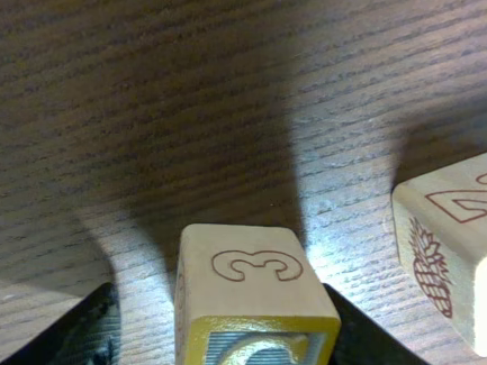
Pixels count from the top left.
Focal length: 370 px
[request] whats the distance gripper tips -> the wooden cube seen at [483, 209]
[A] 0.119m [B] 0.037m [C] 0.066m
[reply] C
